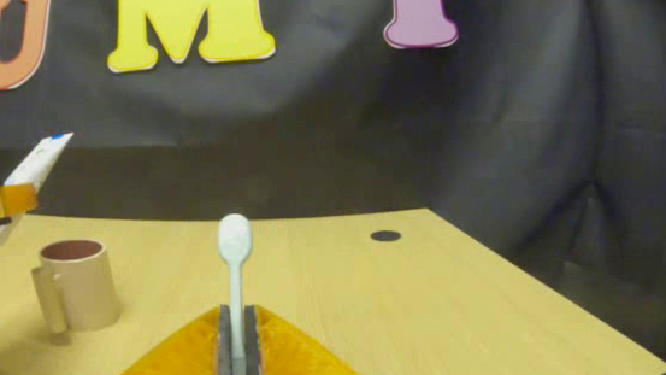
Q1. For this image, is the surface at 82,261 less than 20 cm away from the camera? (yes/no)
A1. No

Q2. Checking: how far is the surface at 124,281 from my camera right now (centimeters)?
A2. 45.9 cm.

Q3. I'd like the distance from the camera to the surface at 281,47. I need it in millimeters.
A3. 703 mm.

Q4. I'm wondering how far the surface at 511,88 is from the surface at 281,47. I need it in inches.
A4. Best guess: 19.3 in.

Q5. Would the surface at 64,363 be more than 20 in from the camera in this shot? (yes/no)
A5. No

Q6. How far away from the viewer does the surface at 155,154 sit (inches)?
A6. Looks like 28.8 in.

